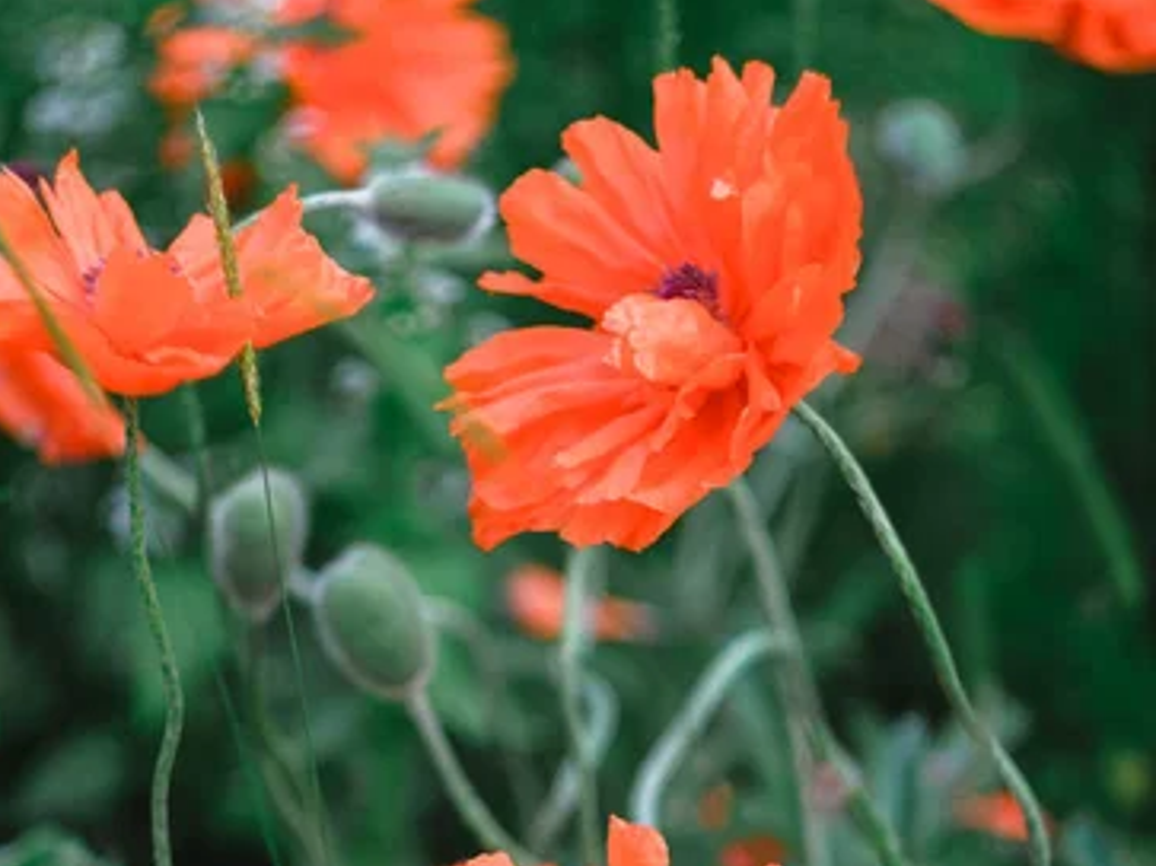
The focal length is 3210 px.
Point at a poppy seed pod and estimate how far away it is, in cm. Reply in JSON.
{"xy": [374, 622], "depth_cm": 62.3}
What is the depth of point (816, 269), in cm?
48.1
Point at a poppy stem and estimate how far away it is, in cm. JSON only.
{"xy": [1004, 775], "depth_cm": 52.2}
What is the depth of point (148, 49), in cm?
83.6
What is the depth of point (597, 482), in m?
0.503
